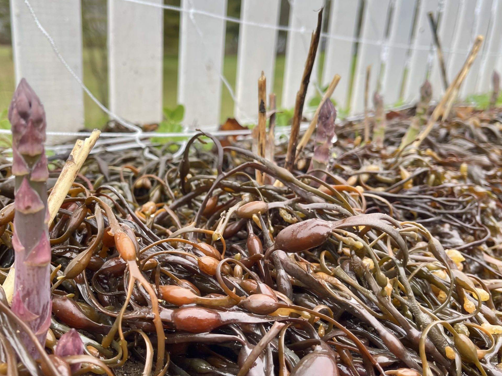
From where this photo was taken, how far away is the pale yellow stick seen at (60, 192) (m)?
0.308
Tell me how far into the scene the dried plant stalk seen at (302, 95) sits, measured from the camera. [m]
0.423
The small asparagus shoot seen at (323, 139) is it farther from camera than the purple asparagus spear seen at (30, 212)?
Yes.
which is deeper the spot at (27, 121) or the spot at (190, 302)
spot at (190, 302)
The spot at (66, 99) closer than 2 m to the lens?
Yes.
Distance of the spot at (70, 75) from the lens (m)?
0.778
